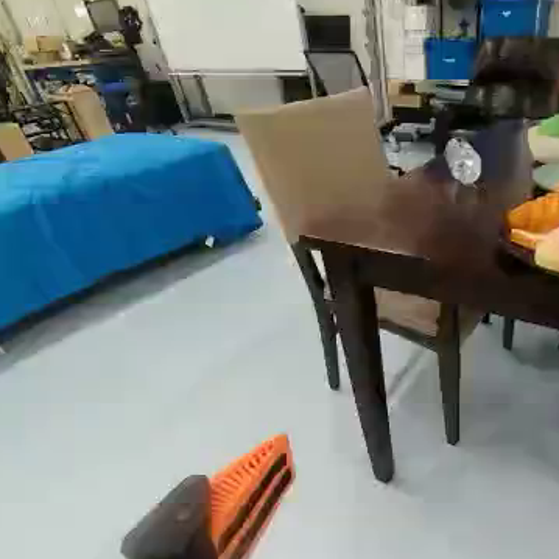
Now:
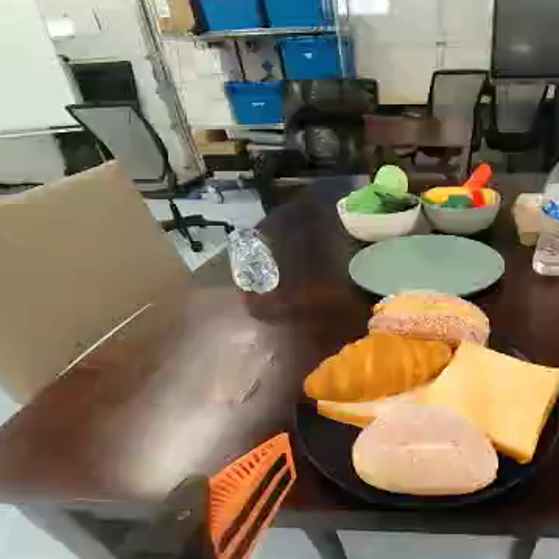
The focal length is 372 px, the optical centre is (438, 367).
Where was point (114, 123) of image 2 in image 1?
[337, 68]
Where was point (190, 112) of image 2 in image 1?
[390, 65]
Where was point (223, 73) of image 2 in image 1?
[425, 30]
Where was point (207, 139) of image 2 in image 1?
[399, 91]
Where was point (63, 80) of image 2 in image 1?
[298, 28]
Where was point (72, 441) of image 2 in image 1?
[364, 229]
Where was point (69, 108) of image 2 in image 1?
[305, 52]
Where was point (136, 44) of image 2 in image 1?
out of view
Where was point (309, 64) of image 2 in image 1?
[504, 22]
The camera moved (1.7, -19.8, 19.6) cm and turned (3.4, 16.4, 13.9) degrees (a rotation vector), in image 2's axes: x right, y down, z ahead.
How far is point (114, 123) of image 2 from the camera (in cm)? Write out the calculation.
Same point in image 1: (337, 68)
Lens distortion: too large to triangulate
Depth: about 195.5 cm
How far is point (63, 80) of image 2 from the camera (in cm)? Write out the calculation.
Same point in image 1: (298, 28)
Lens distortion: too large to triangulate
Depth: about 282.1 cm
